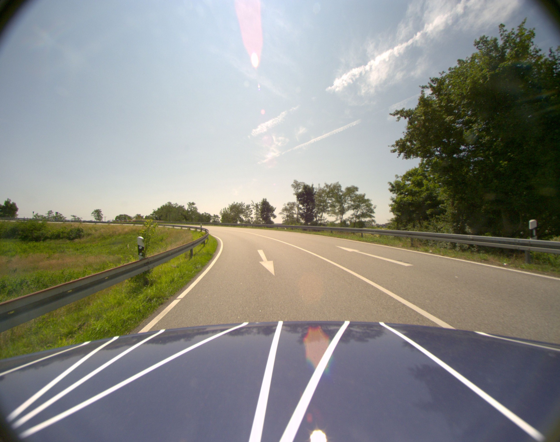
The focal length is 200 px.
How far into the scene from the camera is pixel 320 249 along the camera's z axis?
10329 millimetres

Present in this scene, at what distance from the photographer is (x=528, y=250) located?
5387 mm

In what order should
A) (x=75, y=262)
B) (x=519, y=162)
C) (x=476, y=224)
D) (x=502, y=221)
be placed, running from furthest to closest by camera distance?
1. (x=75, y=262)
2. (x=476, y=224)
3. (x=502, y=221)
4. (x=519, y=162)

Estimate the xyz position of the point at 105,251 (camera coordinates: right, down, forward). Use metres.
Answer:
(-23.97, 3.85, 26.85)

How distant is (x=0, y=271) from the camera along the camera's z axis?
18.1 m

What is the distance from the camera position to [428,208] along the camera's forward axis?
75.4 ft

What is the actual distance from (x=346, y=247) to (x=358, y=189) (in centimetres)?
1239

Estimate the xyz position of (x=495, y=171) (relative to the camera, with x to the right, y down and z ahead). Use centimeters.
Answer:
(935, -224, 860)

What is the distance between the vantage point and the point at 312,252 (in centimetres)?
957

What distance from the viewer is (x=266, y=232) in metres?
23.7

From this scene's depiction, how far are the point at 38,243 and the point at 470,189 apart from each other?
5622 cm

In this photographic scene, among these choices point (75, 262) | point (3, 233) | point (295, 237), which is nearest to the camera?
point (295, 237)

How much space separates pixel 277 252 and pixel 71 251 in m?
38.0

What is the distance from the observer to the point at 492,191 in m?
8.66

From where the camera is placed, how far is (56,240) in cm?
4090

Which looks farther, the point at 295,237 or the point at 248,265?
the point at 295,237

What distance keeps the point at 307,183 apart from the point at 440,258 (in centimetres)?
2569

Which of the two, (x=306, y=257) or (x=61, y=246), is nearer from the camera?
(x=306, y=257)

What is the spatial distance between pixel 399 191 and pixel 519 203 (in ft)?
61.0

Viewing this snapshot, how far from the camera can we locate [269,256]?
8976mm

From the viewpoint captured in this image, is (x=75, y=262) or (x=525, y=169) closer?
(x=525, y=169)

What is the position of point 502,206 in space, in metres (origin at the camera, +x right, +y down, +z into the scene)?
(9.49, -0.70, 8.43)

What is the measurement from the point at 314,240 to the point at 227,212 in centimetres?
4424
